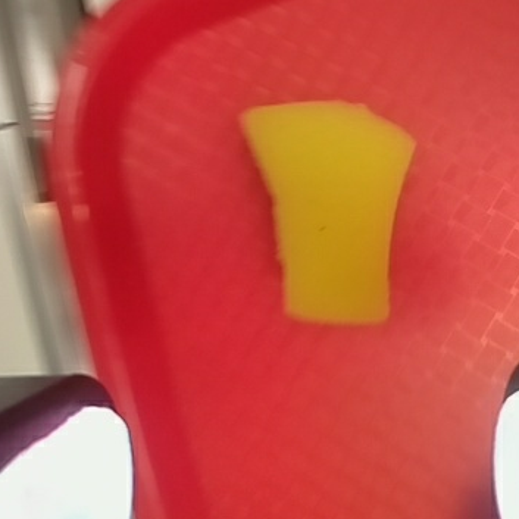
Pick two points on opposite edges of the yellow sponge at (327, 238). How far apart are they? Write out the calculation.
Physical size ≈ 7.7 cm
Edge pixels: (327, 100), (327, 324)
Apparent size = 324 - 100 = 224 px
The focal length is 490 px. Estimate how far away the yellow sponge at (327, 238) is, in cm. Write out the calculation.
Depth = focal length × physical size / apparent size = 490 × 7.7 / 224 = 16.8 cm
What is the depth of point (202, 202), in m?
0.17
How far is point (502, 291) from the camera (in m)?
0.16
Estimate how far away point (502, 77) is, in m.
0.16
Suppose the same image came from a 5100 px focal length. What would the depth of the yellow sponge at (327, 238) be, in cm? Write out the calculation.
Depth = focal length × physical size / apparent size = 5100 × 7.7 / 224 = 175.3 cm
